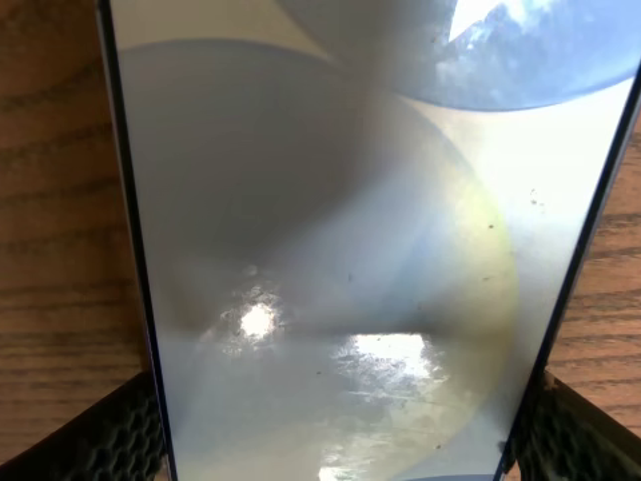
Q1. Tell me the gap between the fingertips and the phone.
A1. 5.8cm

